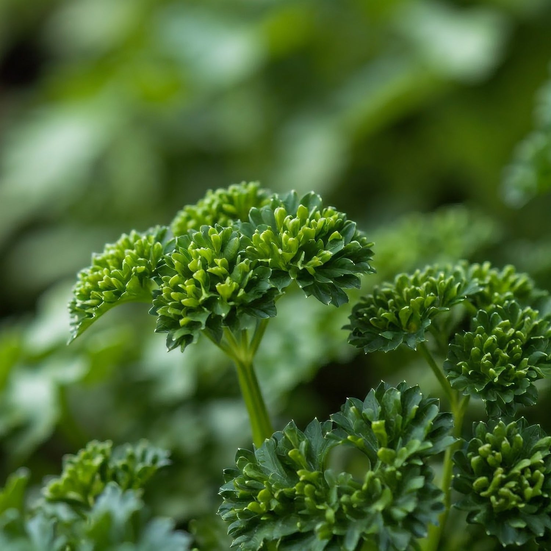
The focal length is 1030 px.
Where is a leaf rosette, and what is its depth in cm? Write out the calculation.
Pixel: (407, 307)
Edge pixels: (349, 339), (467, 275)
Apparent size = √((467 − 349)² + (339 − 275)²) = 134 px
Physical size ≈ 2.2 cm
Depth = focal length × physical size / apparent size = 1030 × 2.2 / 134 = 16.9 cm
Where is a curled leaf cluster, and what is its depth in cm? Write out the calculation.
Pixel: (226, 264)
Edge pixels: (74, 295), (362, 235)
Apparent size = √((362 − 74)² + (295 − 235)²) = 294 px
Physical size ≈ 4.8 cm
Depth = focal length × physical size / apparent size = 1030 × 4.8 / 294 = 16.8 cm
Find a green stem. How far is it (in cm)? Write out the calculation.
Pixel: (249, 380)
Edge pixels: (240, 332), (262, 443)
Apparent size = √((262 − 240)² + (443 − 332)²) = 113 px
Physical size ≈ 1.9 cm
Depth = focal length × physical size / apparent size = 1030 × 1.9 / 113 = 17.3 cm
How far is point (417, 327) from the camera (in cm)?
17.0
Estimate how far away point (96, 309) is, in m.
0.17
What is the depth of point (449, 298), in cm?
17.3
